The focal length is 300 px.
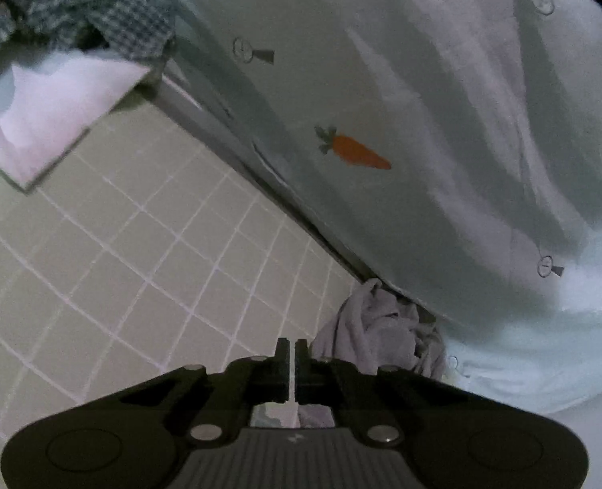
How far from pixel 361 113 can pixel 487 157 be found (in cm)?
11.4

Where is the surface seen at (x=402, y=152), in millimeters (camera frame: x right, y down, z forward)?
(85, -79, 238)

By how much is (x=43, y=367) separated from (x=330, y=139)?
10.73 inches

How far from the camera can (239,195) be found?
11.19 inches

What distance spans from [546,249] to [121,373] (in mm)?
405

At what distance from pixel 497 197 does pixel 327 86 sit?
0.593 ft

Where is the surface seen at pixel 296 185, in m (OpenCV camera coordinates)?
(-0.005, -0.061, 0.308)

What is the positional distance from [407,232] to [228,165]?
0.633 ft

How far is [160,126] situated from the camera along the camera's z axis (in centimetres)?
25.0

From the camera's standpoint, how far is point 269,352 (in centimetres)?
22.3

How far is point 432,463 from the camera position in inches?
1.70

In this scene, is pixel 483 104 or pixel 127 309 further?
pixel 483 104

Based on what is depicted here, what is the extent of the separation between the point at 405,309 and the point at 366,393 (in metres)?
0.306

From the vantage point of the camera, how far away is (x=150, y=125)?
24.3 centimetres

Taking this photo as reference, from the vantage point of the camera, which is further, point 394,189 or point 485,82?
point 394,189

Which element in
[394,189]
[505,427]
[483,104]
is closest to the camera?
[505,427]

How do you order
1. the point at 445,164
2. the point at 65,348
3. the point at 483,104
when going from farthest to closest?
1. the point at 445,164
2. the point at 483,104
3. the point at 65,348

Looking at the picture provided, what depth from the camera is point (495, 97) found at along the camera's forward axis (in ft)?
0.595

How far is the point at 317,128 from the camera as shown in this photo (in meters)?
0.255

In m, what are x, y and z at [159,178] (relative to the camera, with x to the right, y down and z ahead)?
(-0.115, -0.056, 0.225)

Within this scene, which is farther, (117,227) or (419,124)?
(419,124)

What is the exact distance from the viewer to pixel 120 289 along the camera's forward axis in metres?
0.164

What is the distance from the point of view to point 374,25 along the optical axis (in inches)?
6.81
